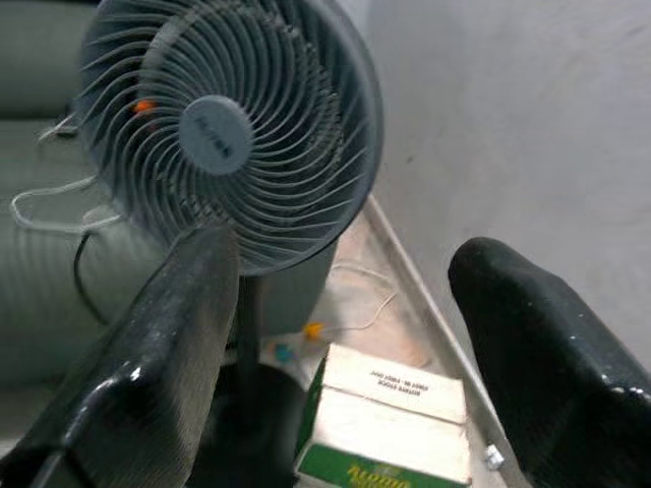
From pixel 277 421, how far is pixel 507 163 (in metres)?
0.697

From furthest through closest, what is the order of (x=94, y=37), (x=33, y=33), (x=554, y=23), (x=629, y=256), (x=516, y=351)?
(x=33, y=33), (x=554, y=23), (x=629, y=256), (x=94, y=37), (x=516, y=351)

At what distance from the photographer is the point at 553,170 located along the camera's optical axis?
2.277 ft

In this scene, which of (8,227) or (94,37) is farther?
(8,227)

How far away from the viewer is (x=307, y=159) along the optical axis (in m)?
0.320

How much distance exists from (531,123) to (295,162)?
0.588m

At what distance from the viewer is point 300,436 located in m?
0.784

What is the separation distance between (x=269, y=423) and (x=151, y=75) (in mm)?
734

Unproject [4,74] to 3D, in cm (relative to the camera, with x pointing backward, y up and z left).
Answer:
(-87.9, 35.1, 68.9)

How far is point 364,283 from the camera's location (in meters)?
1.193

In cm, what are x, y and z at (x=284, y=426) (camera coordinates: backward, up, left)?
(-84.4, -38.9, 8.6)

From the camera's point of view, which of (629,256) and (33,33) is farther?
(33,33)

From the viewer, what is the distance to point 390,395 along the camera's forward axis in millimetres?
757

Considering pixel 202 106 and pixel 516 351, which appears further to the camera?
pixel 202 106

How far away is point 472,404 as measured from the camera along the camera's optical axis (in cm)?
91.3

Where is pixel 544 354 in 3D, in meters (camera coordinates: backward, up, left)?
(-0.064, -0.018, -0.034)

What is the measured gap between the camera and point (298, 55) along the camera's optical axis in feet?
0.965

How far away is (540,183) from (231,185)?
23.64 inches

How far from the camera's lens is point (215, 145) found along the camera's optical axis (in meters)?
0.318

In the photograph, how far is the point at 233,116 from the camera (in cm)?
30.8

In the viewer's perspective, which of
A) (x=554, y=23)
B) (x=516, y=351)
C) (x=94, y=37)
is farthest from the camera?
(x=554, y=23)

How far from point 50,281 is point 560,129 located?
83.4 cm

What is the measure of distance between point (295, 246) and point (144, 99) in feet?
0.546
